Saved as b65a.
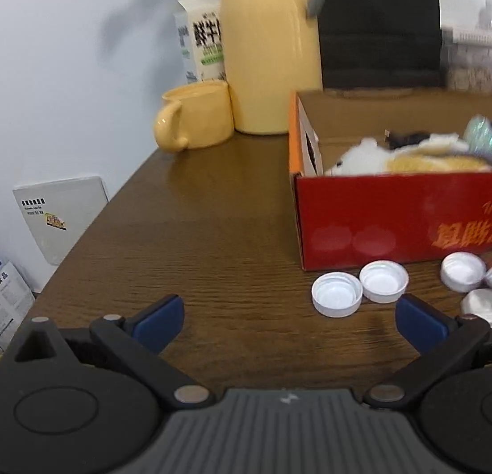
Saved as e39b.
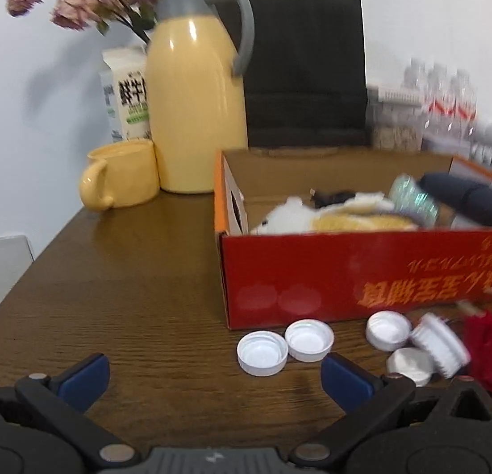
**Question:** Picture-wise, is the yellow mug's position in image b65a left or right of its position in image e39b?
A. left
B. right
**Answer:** B.

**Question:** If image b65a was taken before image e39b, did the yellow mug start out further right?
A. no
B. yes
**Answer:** B.

